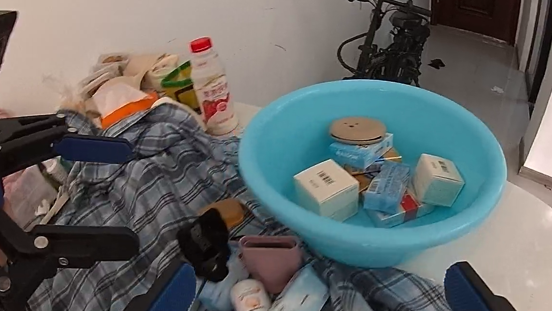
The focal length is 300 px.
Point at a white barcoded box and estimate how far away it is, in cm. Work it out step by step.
Pixel: (325, 189)
Edge pixels: (303, 171), (354, 214)
Apparent span = sqrt((354 - 303)^2 + (214 - 171)^2) = 67 px
True span: about 8.5 cm
Depth = focal length * true span / apparent span = 300 * 8.5 / 67 = 38.1 cm
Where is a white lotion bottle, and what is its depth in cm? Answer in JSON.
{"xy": [250, 299], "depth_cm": 27.9}
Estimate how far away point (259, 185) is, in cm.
26.7
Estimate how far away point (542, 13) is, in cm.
176.3
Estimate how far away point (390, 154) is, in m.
0.427
